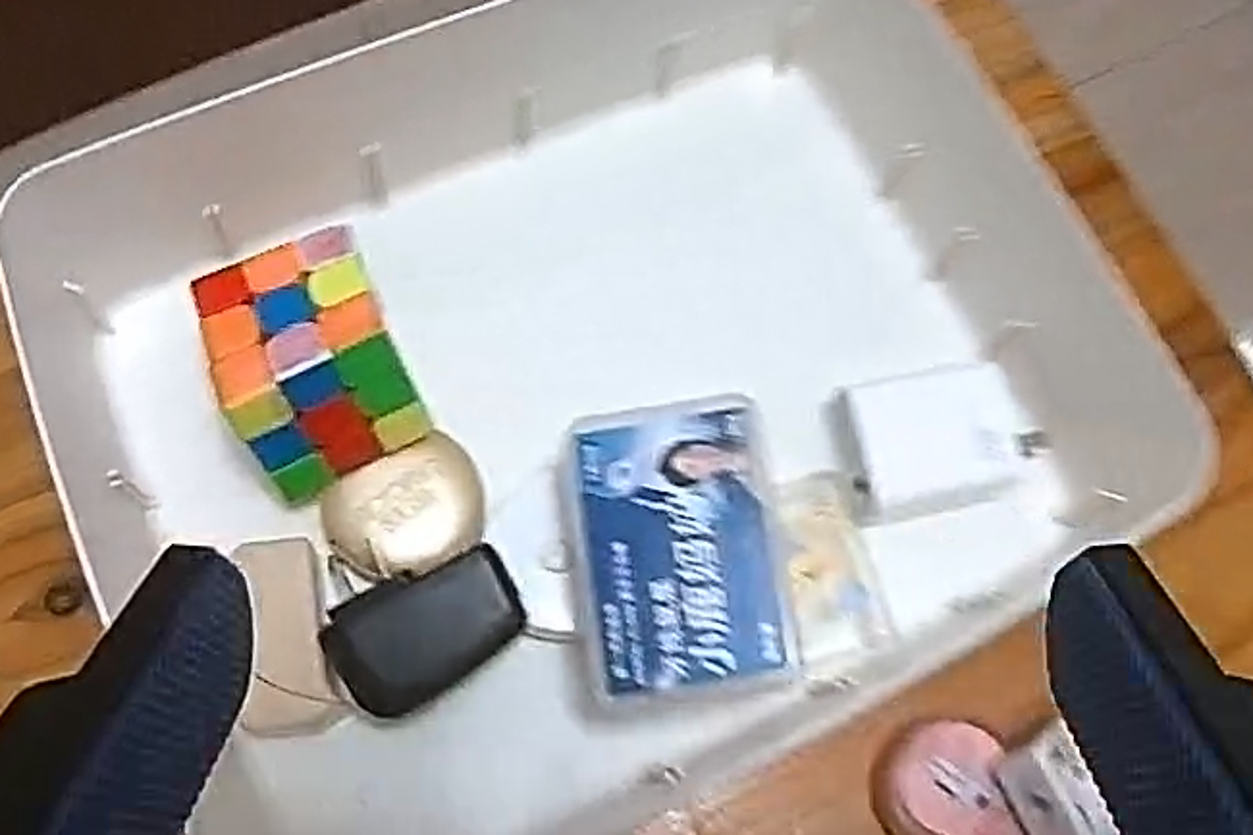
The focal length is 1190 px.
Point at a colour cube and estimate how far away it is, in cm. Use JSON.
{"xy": [319, 398], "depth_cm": 31.8}
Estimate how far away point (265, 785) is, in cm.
31.2
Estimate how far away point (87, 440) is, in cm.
31.1
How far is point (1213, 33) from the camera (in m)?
1.327
